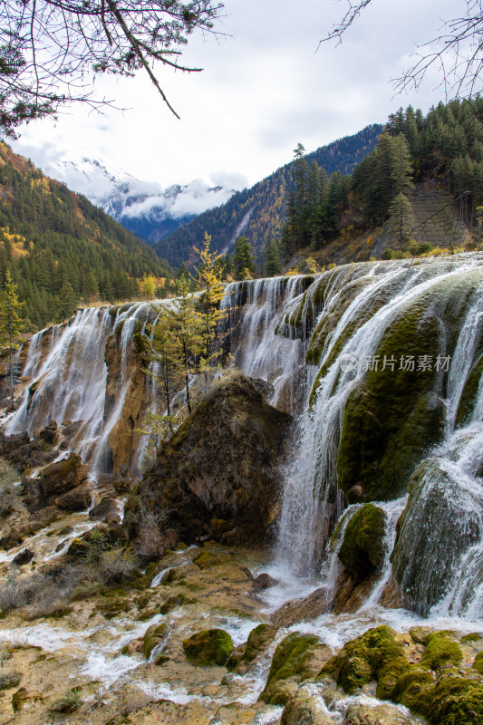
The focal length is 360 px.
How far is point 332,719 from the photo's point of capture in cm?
257

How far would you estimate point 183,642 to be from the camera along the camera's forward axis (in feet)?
19.5

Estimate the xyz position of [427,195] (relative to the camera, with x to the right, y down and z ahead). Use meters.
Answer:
(22.22, -20.00, 43.53)

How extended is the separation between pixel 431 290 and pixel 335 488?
4874mm

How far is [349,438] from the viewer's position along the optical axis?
7.38 m

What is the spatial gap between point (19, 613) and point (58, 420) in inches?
914

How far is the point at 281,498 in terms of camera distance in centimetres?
1095

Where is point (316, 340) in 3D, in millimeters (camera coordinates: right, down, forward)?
(2410, -712, 11664)

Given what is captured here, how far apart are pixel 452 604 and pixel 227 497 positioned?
7.65m

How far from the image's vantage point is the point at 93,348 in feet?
100.0

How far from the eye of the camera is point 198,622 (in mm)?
6766

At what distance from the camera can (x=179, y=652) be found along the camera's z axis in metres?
5.78

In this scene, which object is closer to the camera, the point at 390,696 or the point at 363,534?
the point at 390,696

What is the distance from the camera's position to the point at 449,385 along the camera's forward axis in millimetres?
6680

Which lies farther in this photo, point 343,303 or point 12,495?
point 12,495

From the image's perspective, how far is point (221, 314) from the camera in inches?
845

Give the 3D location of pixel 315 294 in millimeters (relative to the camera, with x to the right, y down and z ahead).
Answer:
(3098, -2852, 15172)

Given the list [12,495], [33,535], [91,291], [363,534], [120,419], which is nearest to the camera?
[363,534]

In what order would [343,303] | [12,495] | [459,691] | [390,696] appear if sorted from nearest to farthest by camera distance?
[459,691] → [390,696] → [343,303] → [12,495]

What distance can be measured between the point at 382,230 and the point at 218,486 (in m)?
35.5

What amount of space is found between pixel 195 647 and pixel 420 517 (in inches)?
160

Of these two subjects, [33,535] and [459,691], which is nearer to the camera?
[459,691]

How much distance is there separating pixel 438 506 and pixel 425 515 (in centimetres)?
22
